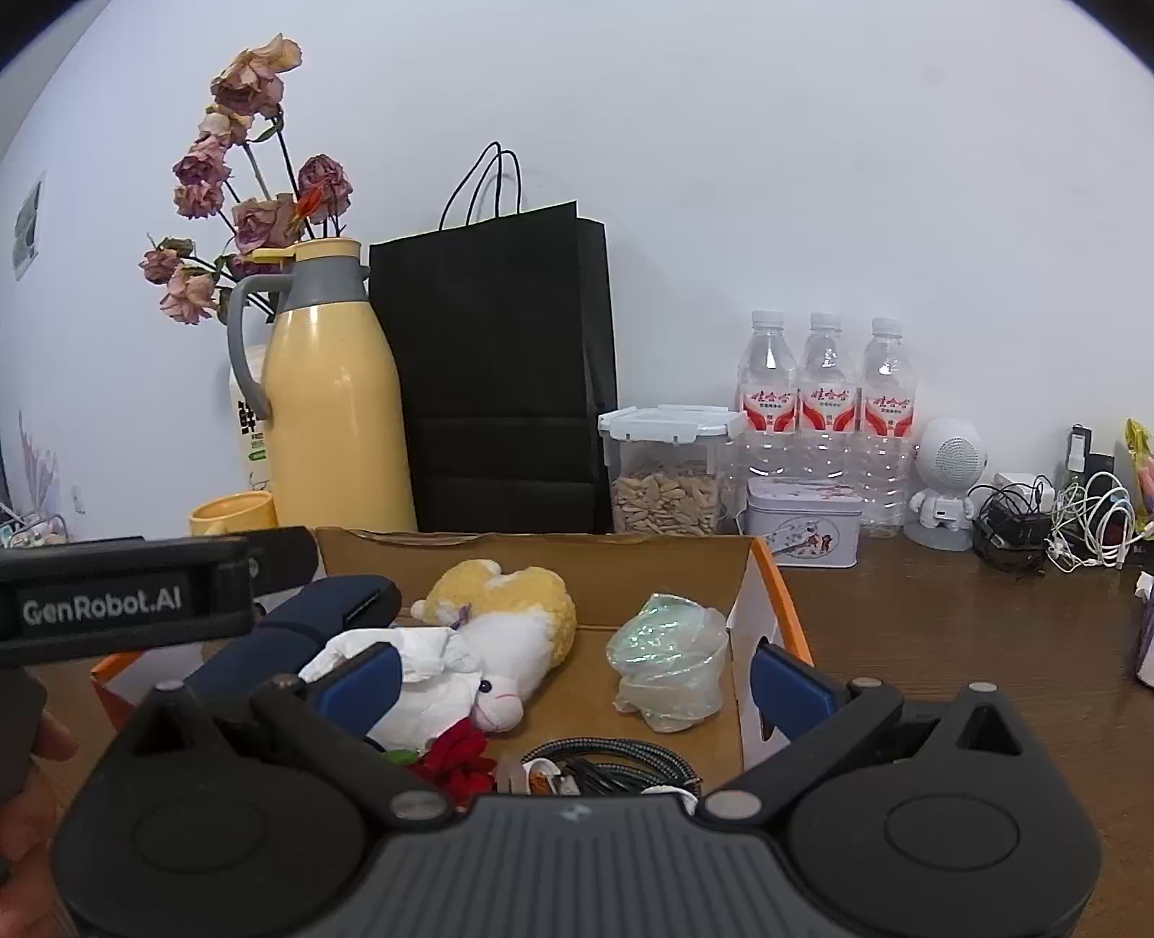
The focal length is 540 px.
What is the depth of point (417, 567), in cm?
37.2
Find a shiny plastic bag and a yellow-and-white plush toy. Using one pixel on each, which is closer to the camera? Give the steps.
Shiny plastic bag: at (666, 667), depth ≈ 24.4 cm
Yellow-and-white plush toy: at (520, 620), depth ≈ 28.1 cm
Comparison: 24.4 < 28.1
Answer: shiny plastic bag
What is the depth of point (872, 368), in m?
0.469
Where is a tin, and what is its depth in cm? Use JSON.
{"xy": [805, 520], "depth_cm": 43.4}
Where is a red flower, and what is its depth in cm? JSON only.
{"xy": [457, 757], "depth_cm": 17.3}
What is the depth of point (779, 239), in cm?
47.8
